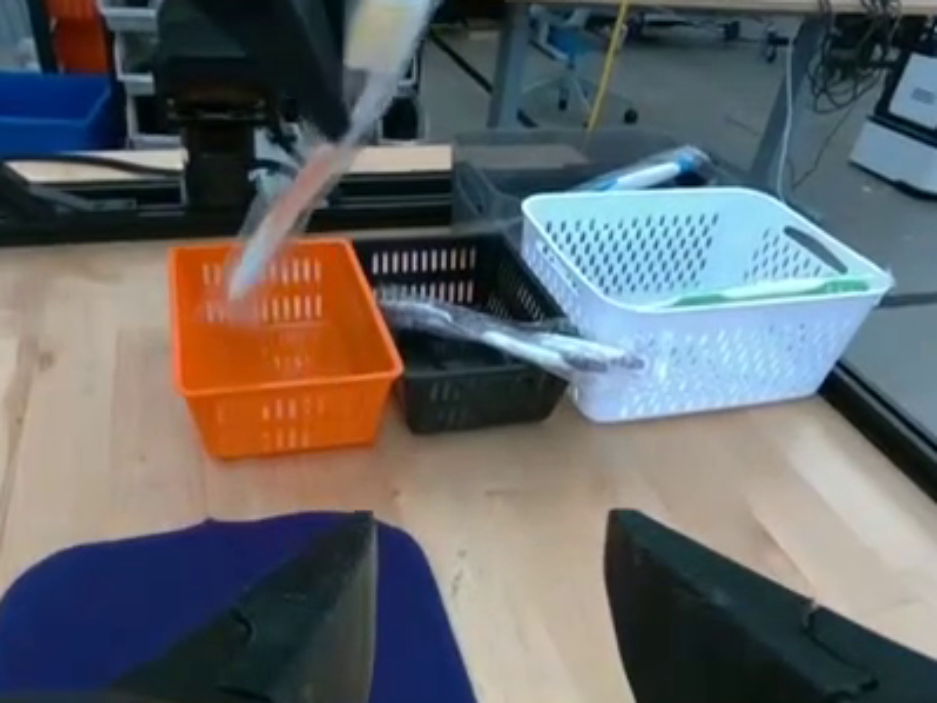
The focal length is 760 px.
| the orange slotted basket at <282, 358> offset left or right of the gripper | Left 9.5 cm |
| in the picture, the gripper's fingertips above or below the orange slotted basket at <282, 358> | Below |
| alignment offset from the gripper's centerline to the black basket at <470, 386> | Right 1.9 cm, down 7.5 cm |
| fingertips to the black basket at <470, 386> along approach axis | 29.0 cm |
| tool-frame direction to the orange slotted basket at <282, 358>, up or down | Down |
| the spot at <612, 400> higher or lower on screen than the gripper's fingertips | Higher |
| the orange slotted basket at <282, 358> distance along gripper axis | 36.6 cm |
